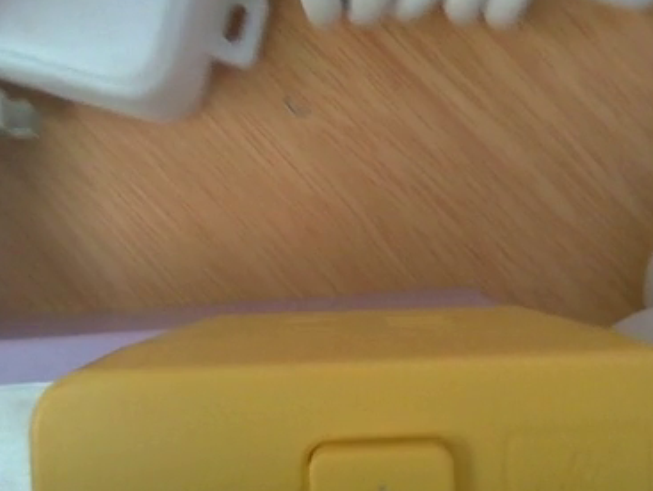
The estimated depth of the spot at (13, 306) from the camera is 5.8 inches.
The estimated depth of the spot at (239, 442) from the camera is 2.4 inches.
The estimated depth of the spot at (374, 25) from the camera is 5.7 inches.
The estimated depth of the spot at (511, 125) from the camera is 5.7 inches.
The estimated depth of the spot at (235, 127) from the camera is 5.8 inches.
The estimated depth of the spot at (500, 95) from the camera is 5.7 inches.
